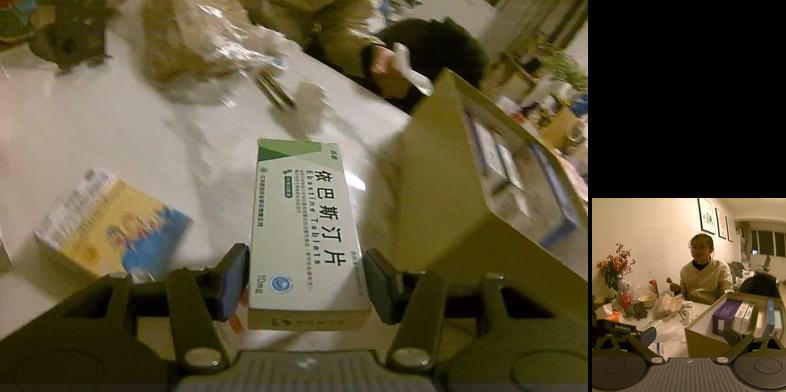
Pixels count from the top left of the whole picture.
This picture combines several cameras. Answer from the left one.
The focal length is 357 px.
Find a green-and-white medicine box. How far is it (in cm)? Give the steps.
Position in the image: (307, 229)
Edge pixels: (250, 235), (357, 235)
Apparent span = 357 - 250 = 107 px
Actual span ≈ 4.7 cm
Distance = focal length × actual span / apparent span = 357 × 4.7 / 107 = 15.7 cm
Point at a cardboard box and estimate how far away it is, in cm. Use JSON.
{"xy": [443, 181], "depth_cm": 28.2}
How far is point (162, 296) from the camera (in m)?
0.09
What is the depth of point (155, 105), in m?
0.29
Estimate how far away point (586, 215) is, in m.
0.33
